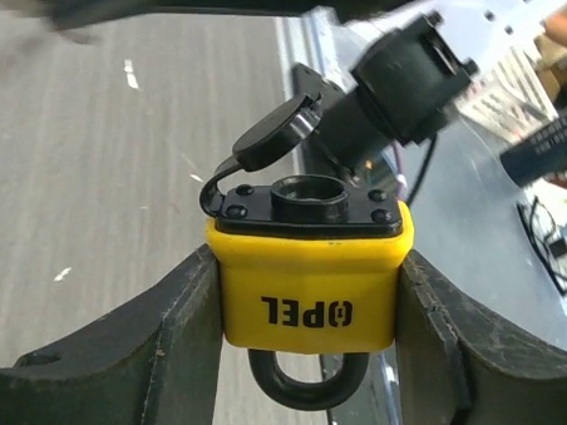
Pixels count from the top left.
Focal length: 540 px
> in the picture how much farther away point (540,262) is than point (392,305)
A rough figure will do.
Roughly 0.61 meters.
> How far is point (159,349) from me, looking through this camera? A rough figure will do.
Roughly 0.09 meters.
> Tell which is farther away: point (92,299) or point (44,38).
Point (44,38).
